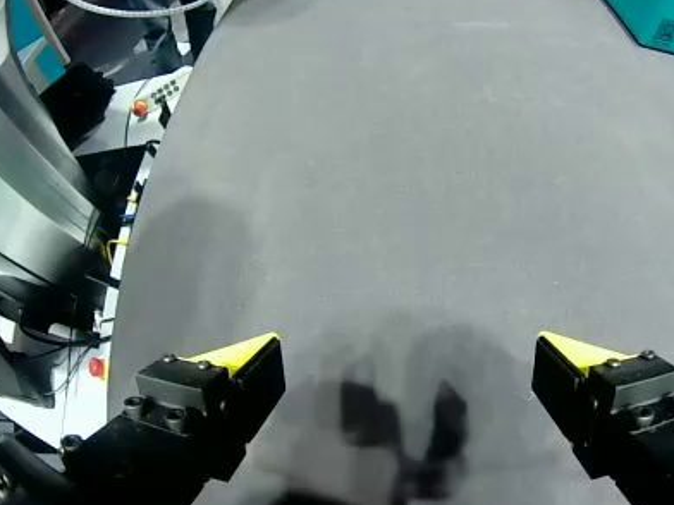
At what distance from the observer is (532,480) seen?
18.3 centimetres

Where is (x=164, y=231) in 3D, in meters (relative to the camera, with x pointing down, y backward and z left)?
(-0.015, -0.298, 0.154)

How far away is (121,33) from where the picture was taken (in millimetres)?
1781

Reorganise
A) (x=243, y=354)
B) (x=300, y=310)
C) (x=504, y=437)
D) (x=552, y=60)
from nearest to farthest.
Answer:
(x=243, y=354) < (x=504, y=437) < (x=300, y=310) < (x=552, y=60)

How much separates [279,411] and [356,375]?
59 mm

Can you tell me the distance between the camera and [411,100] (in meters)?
0.314

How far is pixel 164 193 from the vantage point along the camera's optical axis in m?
0.314

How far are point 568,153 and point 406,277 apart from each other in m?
0.189

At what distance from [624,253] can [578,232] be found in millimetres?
47

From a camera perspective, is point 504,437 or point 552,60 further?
point 552,60

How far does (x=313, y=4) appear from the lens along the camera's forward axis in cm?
40.5

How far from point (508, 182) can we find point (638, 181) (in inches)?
5.55

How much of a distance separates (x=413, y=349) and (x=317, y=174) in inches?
6.23

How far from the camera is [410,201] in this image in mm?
274

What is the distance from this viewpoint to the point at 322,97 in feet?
1.084

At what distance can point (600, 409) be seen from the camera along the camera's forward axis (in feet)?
0.201

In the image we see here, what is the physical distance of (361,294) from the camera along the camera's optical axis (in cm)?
25.3

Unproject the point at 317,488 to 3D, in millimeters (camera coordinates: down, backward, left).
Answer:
(157, -206, 21)

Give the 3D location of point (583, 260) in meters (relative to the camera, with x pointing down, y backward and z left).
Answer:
(0.011, -0.233, -0.187)

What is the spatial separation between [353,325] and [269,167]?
15.3cm

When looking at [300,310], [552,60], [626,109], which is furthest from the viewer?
[552,60]

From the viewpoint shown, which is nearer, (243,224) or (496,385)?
(496,385)

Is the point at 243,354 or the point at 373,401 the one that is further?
the point at 373,401
